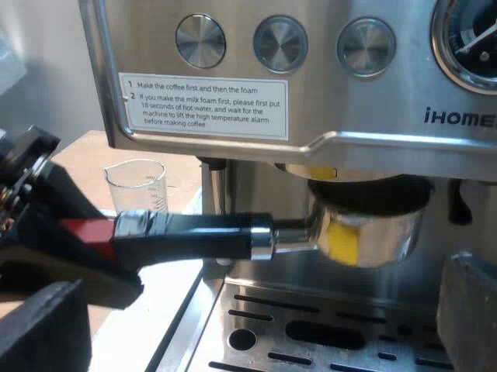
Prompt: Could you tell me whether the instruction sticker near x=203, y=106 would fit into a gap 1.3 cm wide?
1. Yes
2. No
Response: 2

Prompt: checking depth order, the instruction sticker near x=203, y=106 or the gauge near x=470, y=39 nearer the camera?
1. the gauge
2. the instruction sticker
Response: 1

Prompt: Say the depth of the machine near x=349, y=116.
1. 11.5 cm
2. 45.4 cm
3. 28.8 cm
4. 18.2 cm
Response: 4

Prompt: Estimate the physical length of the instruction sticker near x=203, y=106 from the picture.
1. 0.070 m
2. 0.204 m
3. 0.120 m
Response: 1

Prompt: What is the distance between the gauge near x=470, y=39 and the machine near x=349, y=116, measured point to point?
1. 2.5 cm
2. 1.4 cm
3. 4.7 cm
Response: 3

